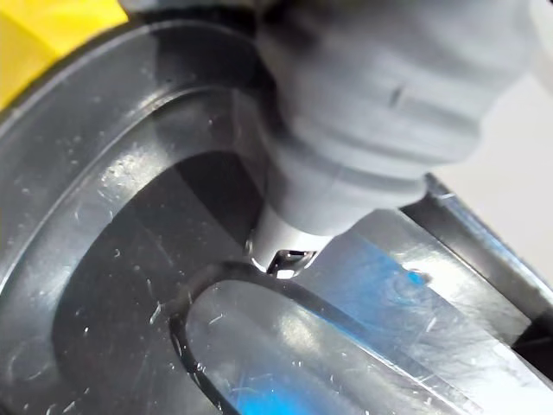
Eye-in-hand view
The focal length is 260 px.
- Is point (73, 82) farther from the camera than point (118, 390), or is it the other way around?
- Point (118, 390).
- Depth-wise, point (475, 123) or point (65, 269): which comes first?
- Point (475, 123).
- Distance from point (290, 160) to point (65, 269)? Measure in centimeters.
- 10.0 cm.
- Which lies at the greater depth: point (234, 105) or point (290, 160)?
- Point (234, 105).
- Can you tell how far point (222, 133) is from the camera? Measure in centimeters.
- 9.9 cm.
- Please determine how far apart point (475, 123) and point (234, 105) are. Measure in centimeters.
- 7.2 cm.
- What is the distance between point (118, 390) and point (73, 82), measured point to point? Measure in centimeters.
- 11.9 cm.
